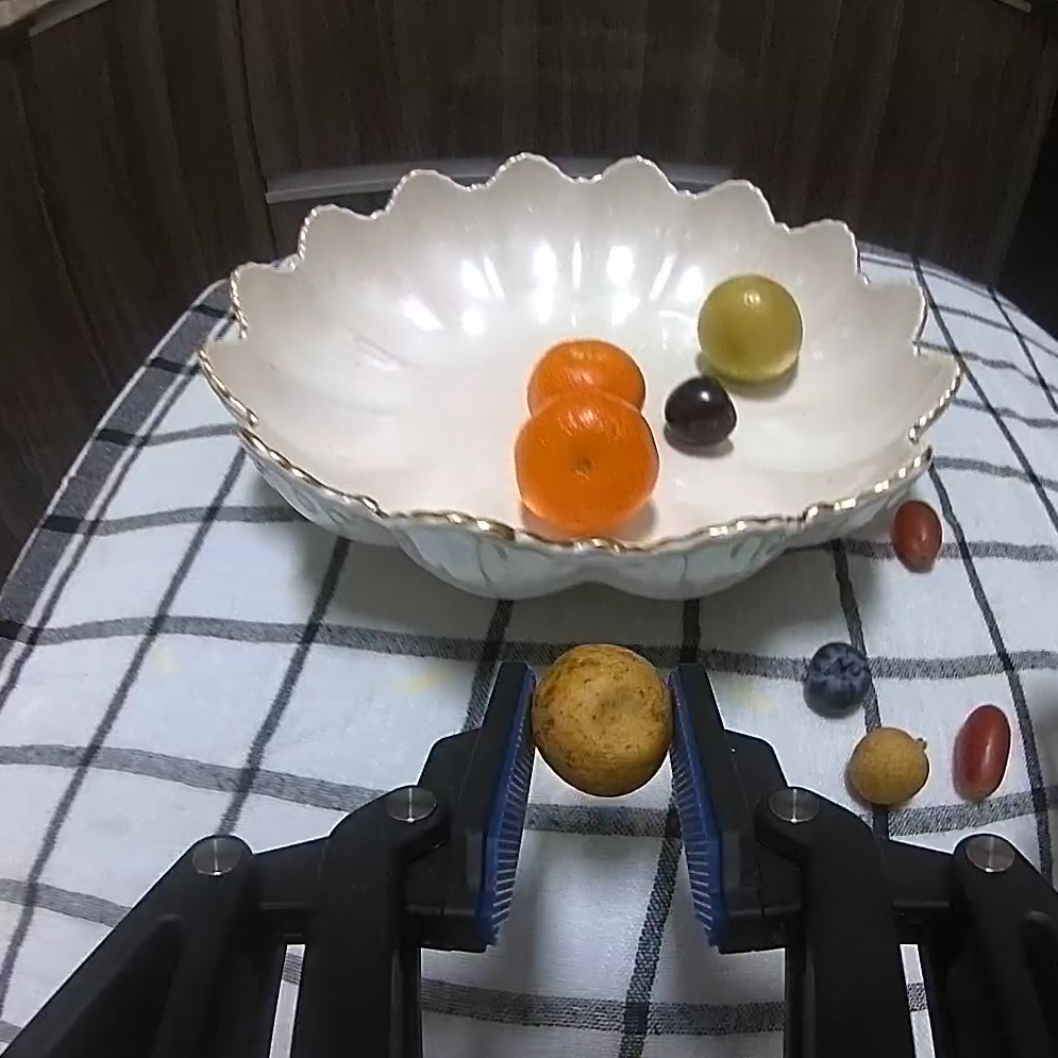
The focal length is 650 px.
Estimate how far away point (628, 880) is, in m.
0.150
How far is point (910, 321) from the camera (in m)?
0.238
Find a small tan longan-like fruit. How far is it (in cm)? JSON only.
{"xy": [888, 765], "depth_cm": 15.6}
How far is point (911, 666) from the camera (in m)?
0.197
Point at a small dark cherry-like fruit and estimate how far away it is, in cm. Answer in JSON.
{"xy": [700, 412], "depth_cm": 24.2}
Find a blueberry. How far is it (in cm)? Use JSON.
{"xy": [838, 677], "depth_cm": 18.1}
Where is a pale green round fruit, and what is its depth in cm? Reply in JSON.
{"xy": [750, 326], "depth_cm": 26.1}
